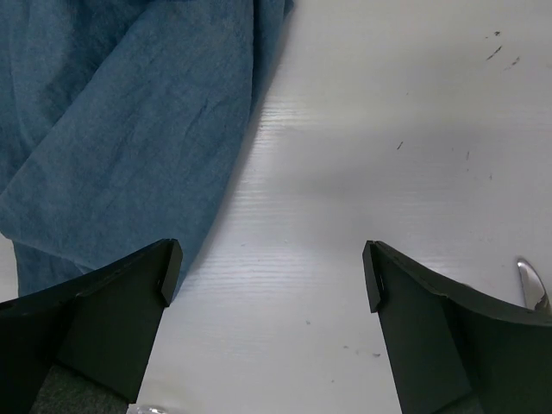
Judging by depth only, is pixel column 153, row 34 nearer to the viewer than pixel column 134, row 279?
no
Work out how far pixel column 461, row 265 is from the camera's viewpoint. In mm, please. Number only.
252
How far away does pixel column 50, row 166 sit from the point where this was shot (mm)? Number only.
223
What's the depth to pixel column 256, row 394 (mm)? Number only.
311
In this picture, how far from the camera is pixel column 183, row 379 (mm)? Number only.
315
how far is pixel column 50, row 166 from pixel column 377, row 325 in real life
In mm, please. Number only.
267
If I'm looking through this camera, how far away is pixel column 377, row 325 (mm)? Number only.
274
Pixel column 134, row 279 is how far from pixel column 461, row 265 (mm)? Number only.
231
